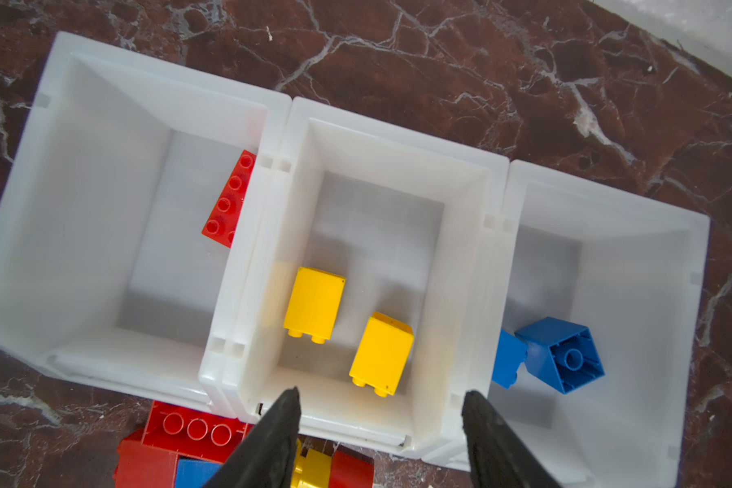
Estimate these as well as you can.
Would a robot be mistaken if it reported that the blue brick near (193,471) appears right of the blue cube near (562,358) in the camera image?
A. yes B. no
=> A.
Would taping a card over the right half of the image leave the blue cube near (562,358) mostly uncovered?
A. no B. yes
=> A.
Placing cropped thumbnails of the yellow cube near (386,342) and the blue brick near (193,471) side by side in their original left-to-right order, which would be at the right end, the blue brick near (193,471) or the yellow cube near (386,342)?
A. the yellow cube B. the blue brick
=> A.
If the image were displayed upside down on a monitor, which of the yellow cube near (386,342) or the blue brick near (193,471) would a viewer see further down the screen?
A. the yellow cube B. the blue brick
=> A.
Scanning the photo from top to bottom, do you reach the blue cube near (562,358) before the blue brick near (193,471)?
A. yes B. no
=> A.
